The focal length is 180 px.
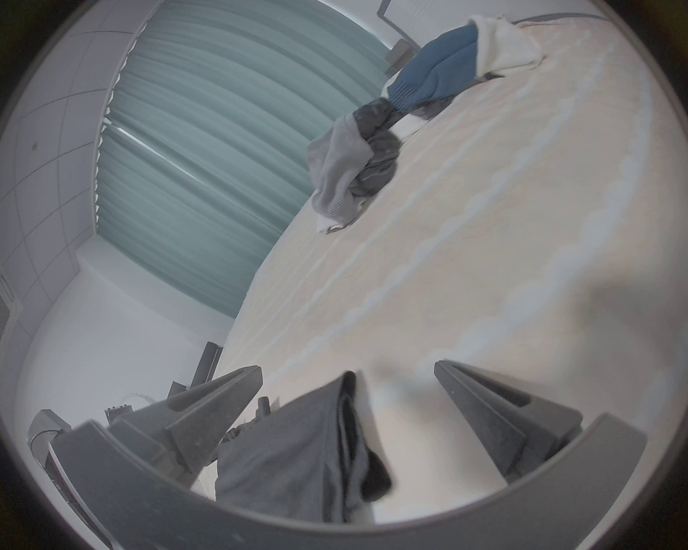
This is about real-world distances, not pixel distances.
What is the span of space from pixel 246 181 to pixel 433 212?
5.303ft

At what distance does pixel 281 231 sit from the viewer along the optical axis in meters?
1.620

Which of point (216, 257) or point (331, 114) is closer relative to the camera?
point (331, 114)

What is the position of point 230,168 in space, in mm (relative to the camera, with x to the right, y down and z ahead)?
(-912, -861, 1223)

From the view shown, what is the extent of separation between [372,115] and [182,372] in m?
2.804

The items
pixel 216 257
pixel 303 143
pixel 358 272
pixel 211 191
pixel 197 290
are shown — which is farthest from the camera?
pixel 197 290

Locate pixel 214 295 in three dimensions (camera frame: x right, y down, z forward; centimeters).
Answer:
(-164.9, 25.6, 206.7)

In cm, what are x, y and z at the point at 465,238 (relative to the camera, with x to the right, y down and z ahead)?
(8.1, -2.5, 10.9)

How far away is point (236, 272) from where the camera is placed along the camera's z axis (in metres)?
1.872

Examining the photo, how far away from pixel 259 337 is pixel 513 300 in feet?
1.470

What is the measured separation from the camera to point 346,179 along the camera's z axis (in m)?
0.248

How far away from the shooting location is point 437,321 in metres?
0.101

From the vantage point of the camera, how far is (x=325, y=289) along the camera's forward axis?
0.791 ft

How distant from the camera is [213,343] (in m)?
2.016

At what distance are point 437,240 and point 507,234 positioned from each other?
5.1 cm

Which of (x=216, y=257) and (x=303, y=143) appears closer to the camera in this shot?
(x=303, y=143)

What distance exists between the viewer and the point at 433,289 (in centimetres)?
11.4

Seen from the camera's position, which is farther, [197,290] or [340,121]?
[197,290]

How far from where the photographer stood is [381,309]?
0.471 feet

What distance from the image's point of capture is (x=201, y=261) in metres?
1.730

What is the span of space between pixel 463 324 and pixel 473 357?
0.060 feet

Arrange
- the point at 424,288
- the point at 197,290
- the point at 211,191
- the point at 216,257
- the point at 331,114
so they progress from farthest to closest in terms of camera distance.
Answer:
1. the point at 197,290
2. the point at 216,257
3. the point at 211,191
4. the point at 331,114
5. the point at 424,288

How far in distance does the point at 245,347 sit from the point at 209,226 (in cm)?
159.4
